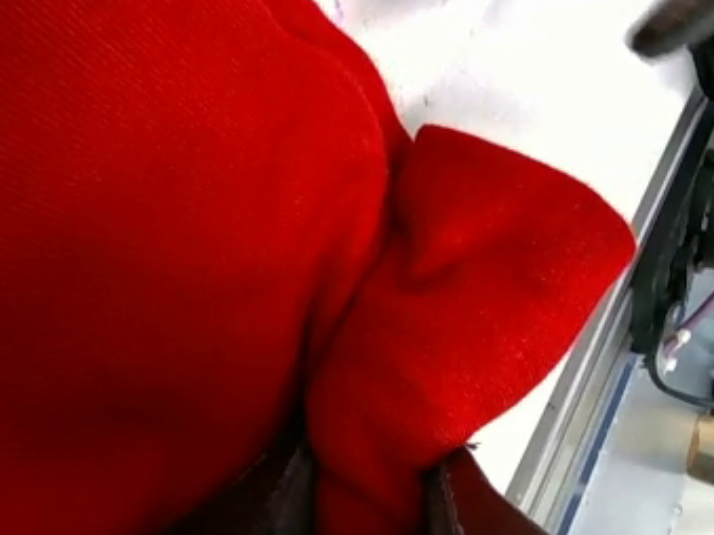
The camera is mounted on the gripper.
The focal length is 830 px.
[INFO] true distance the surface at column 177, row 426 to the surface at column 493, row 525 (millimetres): 44
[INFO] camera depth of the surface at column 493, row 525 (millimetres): 90
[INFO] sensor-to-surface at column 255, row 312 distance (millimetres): 118
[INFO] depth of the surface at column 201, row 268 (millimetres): 108
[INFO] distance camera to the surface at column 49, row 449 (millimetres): 94
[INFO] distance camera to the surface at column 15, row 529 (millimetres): 91
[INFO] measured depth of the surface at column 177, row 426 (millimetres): 110
